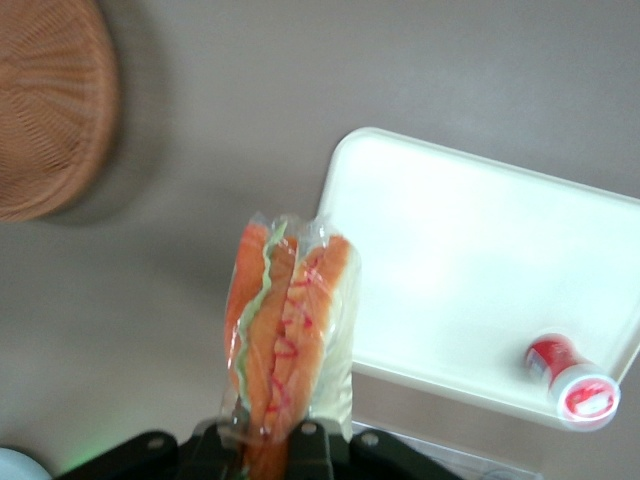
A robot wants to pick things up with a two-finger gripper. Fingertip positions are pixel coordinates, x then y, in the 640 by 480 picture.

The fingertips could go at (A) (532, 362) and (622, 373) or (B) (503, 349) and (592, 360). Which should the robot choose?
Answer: A

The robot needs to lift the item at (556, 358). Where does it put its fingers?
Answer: [[527, 376], [619, 382]]

